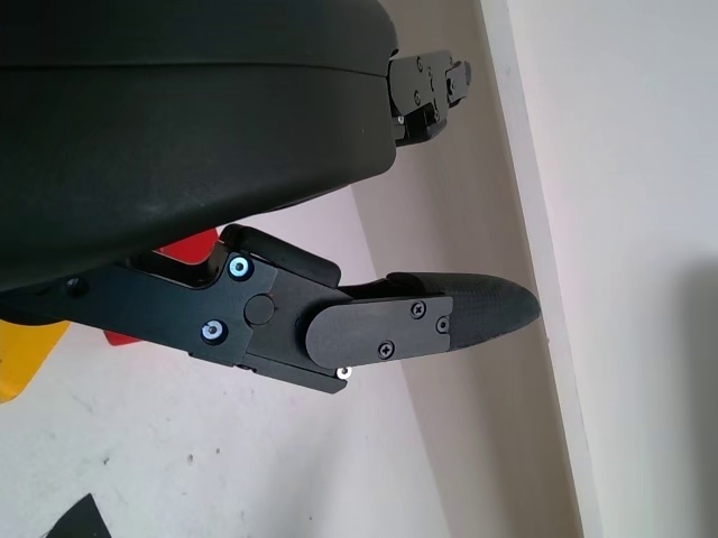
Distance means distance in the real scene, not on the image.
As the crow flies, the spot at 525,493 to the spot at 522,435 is 11.0 cm.
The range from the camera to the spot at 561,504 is 63.9 cm.
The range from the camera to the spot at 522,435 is 61.3 cm.
